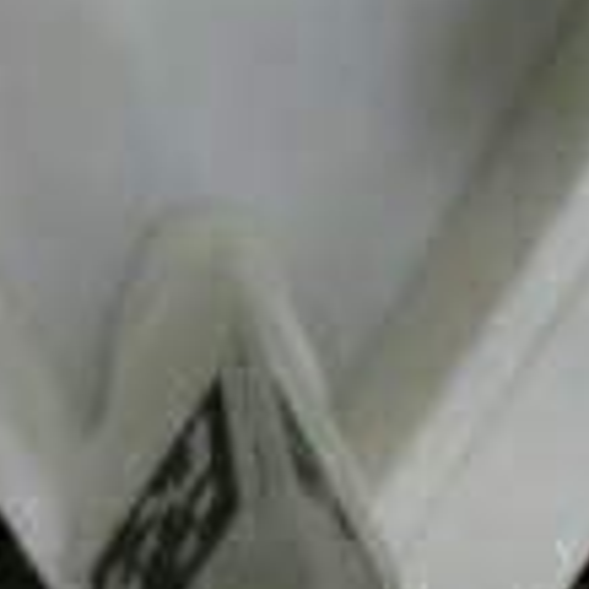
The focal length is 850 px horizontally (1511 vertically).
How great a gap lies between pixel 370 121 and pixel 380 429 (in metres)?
0.031

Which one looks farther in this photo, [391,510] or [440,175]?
[440,175]

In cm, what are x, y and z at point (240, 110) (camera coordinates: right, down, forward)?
(-0.9, -1.8, 14.6)

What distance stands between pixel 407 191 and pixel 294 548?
0.297 feet

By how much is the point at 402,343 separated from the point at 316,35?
0.109 ft

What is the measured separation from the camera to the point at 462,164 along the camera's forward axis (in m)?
0.154

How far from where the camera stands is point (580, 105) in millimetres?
140

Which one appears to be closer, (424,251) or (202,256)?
(202,256)

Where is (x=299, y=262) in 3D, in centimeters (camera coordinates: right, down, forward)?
(0.1, -0.3, 15.2)

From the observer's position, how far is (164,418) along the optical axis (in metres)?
0.103

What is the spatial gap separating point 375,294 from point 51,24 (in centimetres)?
6.3

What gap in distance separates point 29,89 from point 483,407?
7.9cm

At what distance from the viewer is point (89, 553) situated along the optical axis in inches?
3.93

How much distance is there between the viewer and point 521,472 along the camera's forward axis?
0.135 m

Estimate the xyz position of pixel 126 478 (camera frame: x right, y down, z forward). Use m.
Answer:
(-0.020, 0.013, 0.103)

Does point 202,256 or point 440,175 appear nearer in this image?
point 202,256

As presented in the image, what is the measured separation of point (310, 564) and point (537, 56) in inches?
4.07

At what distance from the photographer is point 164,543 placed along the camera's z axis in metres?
0.085

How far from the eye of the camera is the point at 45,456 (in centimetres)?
12.6

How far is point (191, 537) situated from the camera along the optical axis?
8.2 centimetres

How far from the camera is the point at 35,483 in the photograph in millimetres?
121
